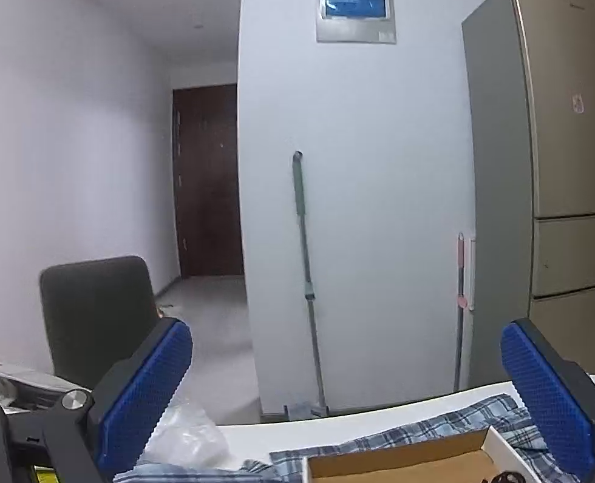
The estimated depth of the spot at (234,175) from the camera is 404.3 centimetres.
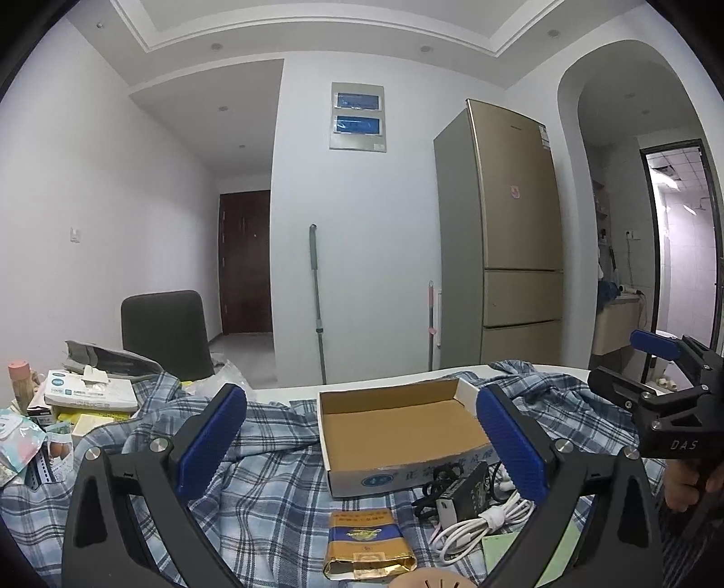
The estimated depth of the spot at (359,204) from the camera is 145.8 centimetres.
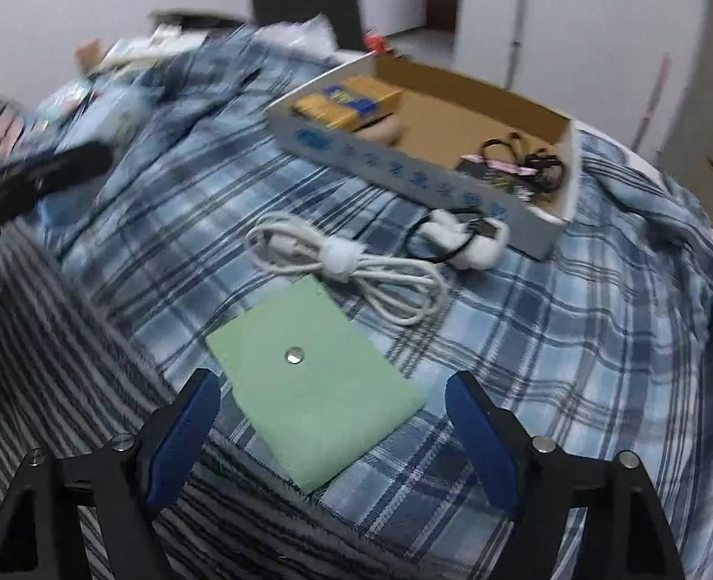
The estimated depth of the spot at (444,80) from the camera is 31.1 centimetres.
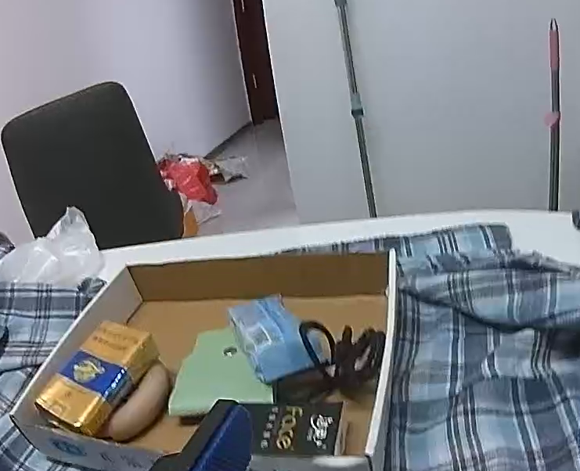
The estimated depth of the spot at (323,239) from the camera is 48.8 centimetres.
